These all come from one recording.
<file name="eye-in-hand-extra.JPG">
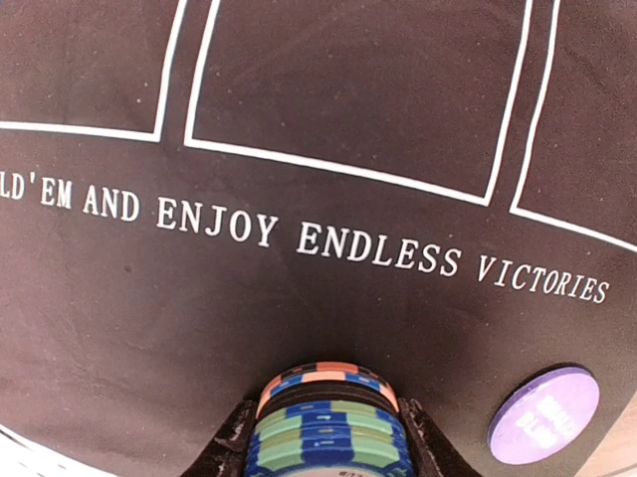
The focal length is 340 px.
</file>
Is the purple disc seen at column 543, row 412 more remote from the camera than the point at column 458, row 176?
yes
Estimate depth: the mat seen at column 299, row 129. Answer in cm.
6.8 centimeters
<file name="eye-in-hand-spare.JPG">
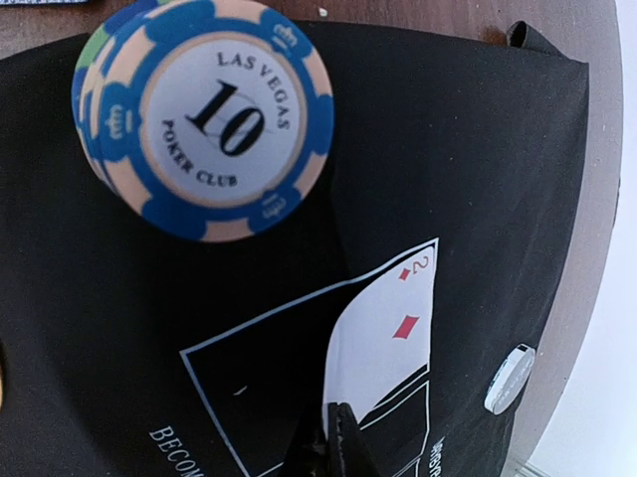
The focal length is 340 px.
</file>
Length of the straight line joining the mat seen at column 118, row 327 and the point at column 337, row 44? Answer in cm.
9.0 centimeters
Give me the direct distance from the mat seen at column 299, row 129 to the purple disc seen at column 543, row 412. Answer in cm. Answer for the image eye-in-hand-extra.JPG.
12.2 centimeters
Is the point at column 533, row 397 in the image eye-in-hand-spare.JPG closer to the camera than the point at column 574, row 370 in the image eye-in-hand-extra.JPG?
no
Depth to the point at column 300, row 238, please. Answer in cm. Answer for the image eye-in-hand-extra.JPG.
7.5 centimeters
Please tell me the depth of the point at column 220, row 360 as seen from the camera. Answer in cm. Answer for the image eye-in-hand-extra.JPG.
8.4 centimeters
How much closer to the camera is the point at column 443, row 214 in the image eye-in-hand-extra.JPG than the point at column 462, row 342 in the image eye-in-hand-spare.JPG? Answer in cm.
8.4 centimeters
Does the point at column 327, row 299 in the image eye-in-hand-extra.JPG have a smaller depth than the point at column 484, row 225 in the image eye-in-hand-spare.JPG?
yes
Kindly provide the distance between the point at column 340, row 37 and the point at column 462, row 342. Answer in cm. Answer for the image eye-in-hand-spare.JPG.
14.9 centimeters
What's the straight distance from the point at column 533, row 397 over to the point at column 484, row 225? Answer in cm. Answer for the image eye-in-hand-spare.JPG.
34.4 centimeters
